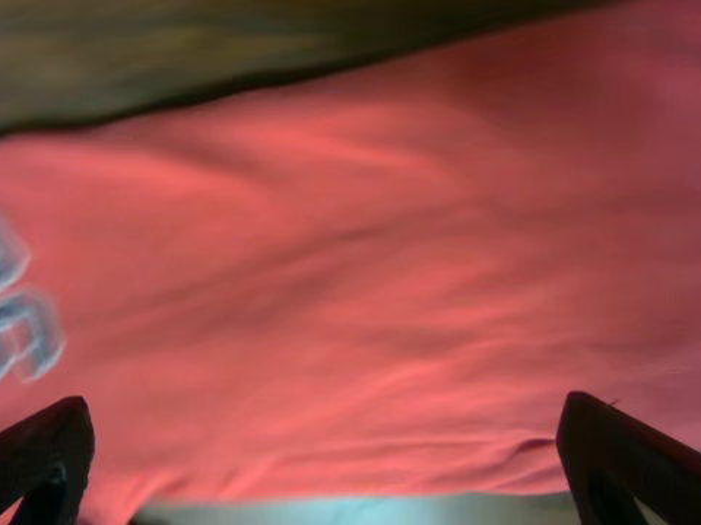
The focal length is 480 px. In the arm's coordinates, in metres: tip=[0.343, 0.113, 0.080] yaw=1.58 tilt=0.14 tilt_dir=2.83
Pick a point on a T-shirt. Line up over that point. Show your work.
T-shirt: at (323, 269)
Spot straight below the gripper: (312, 281)
Gap right in the picture: about 0.004 m
Gap up in the picture: about 0.005 m
Picture right, in the arm's axes = (cos(yaw), sin(yaw)) = (cos(1.58), sin(1.58)) = (-0.009, 1.000)
Picture up, in the arm's axes = (-sin(yaw), cos(yaw)) = (-1.000, -0.009)
Move = gap right * picture right + gap up * picture up = 0.004 * (-0.009, 1.000) + 0.005 * (-1.000, -0.009) = (-0.005, 0.004) m
New position = tip + move = (0.343, 0.113) + (-0.005, 0.004) = (0.338, 0.117) m
Length of the move = sqrt((-0.005)^2 + 0.004^2) = 0.006 m
Lined up before the move (within 0.02 m)? 0.006 < 0.02, so yes
